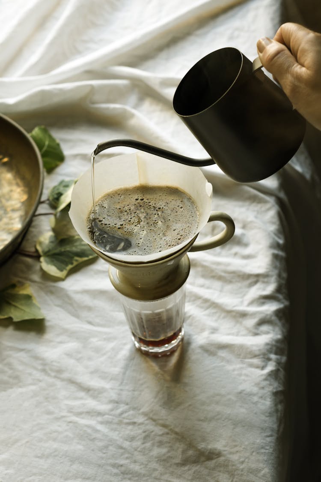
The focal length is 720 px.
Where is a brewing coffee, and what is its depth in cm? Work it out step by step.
Location: (143, 219)
Edge pixels: (87, 226), (197, 213)
Size in the image = sqrt((197 - 87)^2 + (226 - 213)^2) = 111 px
Actual size ≈ 10.5 cm
Distance from the camera = focal length * actual size / size in the image = 720 * 10.5 / 111 = 68.1 cm
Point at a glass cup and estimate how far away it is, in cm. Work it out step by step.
Location: (156, 322)
Edge pixels: (134, 342), (185, 296)
Size in the image = sqrt((185 - 134)^2 + (342 - 296)^2) = 69 px
Actual size ≈ 7.0 cm
Distance from the camera = focal length * actual size / size in the image = 720 * 7.0 / 69 = 73.0 cm
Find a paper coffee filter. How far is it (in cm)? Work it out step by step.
Location: (135, 177)
Edge pixels: (72, 199), (210, 184)
Size in the image = sqrt((210 - 72)^2 + (199 - 184)^2) = 139 px
Actual size ≈ 13.1 cm
Distance from the camera = focal length * actual size / size in the image = 720 * 13.1 / 139 = 67.9 cm
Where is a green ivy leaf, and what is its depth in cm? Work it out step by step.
Location: (62, 253)
Edge pixels: (39, 253), (96, 254)
Size in the image = sqrt((96 - 39)^2 + (254 - 253)^2) = 57 px
Actual size ≈ 6.5 cm
Distance from the camera = focal length * actual size / size in the image = 720 * 6.5 / 57 = 82.1 cm
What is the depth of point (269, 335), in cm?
74.9
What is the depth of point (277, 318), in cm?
76.4
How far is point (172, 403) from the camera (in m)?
0.711
